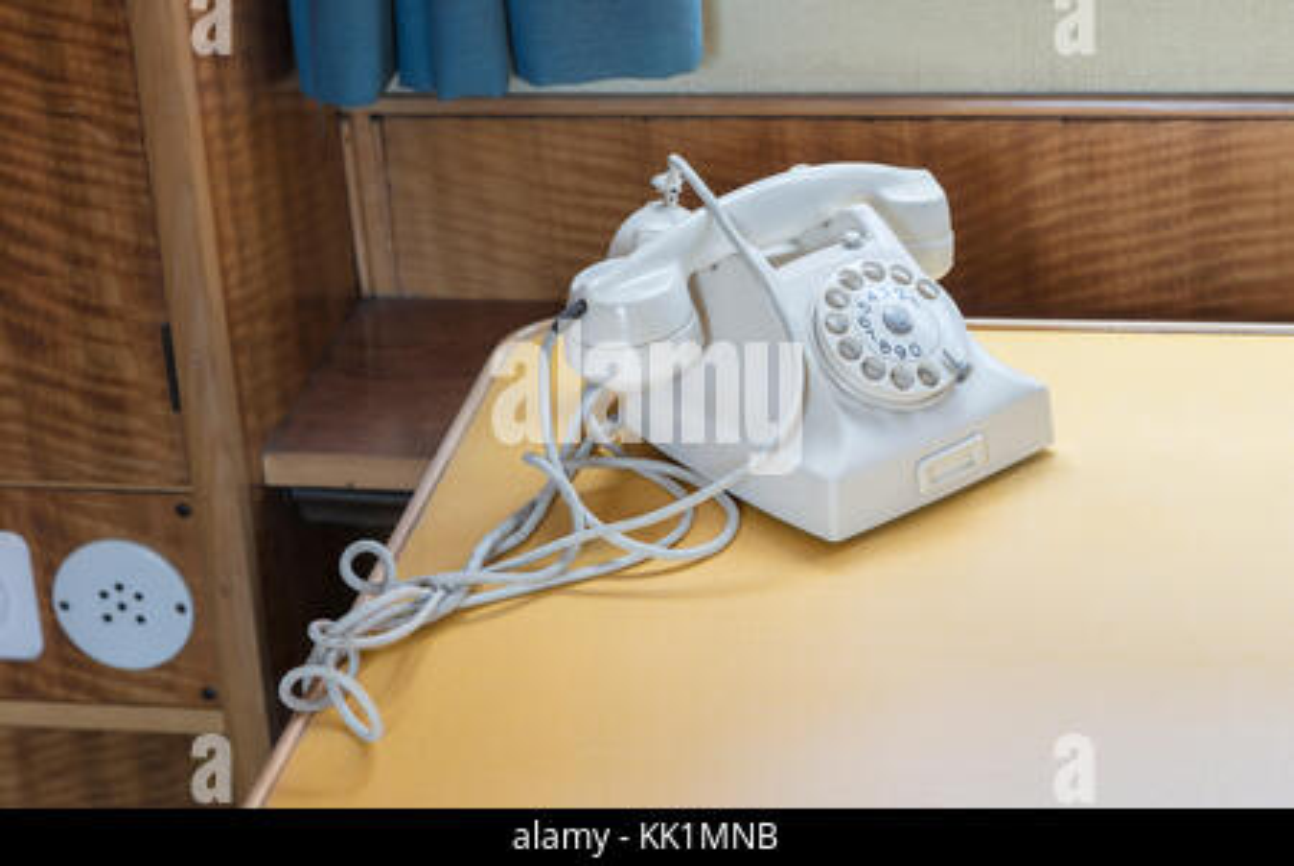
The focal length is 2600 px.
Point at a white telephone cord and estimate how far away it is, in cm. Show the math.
Pixel: (516, 530)
Opposite edges: (291, 709), (774, 306)
Size in the image = √((774 − 291)² + (709 − 306)²) = 629 px
Real size ≈ 36.0 cm
Depth = focal length × real size / size in the image = 2600 × 36.0 / 629 = 148.8 cm
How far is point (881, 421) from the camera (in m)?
1.551
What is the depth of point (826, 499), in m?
1.517
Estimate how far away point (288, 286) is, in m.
1.890
